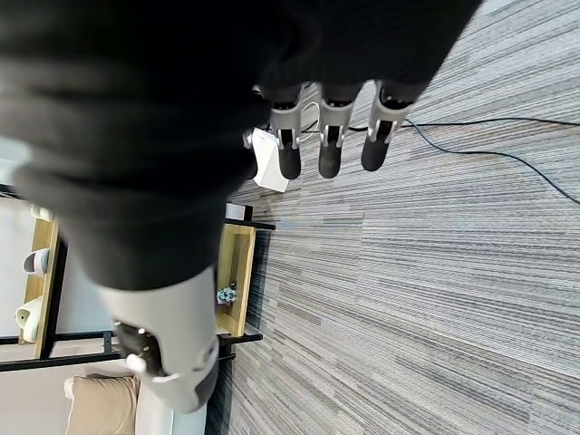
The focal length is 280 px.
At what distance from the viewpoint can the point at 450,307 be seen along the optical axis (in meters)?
0.663

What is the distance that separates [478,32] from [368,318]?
31.04 inches

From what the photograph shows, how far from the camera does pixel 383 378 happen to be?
0.782 metres

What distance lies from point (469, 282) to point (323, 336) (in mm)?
514

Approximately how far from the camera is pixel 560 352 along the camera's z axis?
1.615 feet

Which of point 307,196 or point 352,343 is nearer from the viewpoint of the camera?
point 352,343

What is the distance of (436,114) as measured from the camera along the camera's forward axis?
74.5cm

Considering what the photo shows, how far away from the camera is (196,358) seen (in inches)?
2.78

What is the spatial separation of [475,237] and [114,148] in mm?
755

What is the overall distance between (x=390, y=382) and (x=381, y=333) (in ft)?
0.413

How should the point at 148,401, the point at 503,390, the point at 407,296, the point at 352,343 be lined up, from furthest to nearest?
the point at 148,401
the point at 352,343
the point at 407,296
the point at 503,390

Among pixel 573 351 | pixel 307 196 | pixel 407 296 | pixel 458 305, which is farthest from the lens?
pixel 307 196

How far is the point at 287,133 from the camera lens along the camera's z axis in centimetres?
14.9

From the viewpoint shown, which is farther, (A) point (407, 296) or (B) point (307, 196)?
(B) point (307, 196)

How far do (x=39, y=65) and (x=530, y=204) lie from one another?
743 mm

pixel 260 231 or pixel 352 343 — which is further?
pixel 260 231

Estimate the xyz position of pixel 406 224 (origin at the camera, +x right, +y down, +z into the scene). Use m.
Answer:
(0.354, -0.023, 0.785)

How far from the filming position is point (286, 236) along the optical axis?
4.186ft

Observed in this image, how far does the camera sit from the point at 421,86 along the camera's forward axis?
3.17 inches

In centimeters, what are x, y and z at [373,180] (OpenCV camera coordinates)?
(30.2, -16.4, 89.7)

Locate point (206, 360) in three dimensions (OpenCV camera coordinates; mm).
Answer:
(-19, 34, 75)

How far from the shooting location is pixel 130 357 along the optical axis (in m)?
0.065

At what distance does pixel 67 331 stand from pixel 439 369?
133.0 cm
